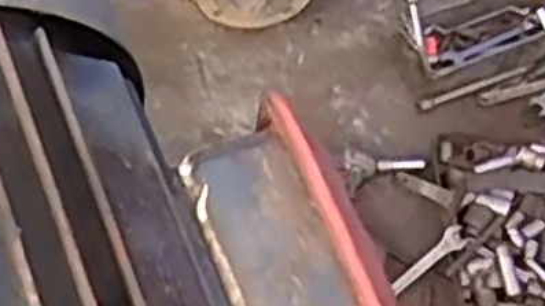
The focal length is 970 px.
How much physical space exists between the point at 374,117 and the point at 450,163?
15.3 cm

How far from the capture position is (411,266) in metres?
1.521

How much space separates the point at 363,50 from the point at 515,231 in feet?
1.381

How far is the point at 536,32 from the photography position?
1720 mm

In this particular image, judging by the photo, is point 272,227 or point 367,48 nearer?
point 272,227

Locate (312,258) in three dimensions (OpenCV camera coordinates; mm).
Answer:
(16, 43, 391)

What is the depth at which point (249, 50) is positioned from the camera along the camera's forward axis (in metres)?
1.712

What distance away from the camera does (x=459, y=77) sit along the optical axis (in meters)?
1.676

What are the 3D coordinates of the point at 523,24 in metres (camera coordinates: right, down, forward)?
(0.437, -0.224, 1.730)

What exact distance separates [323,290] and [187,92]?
130.4 centimetres

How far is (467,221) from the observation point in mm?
1512

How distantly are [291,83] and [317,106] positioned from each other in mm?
76

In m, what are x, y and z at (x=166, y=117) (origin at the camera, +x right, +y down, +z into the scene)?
(-0.178, -0.060, 1.630)

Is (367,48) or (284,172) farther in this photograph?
(367,48)

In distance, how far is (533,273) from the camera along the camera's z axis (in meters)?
1.479

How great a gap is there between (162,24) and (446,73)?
1.652ft

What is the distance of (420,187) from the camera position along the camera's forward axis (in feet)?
5.101

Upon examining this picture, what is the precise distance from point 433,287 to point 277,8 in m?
0.521

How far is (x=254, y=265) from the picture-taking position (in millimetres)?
387

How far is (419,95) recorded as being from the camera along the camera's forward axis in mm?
1655
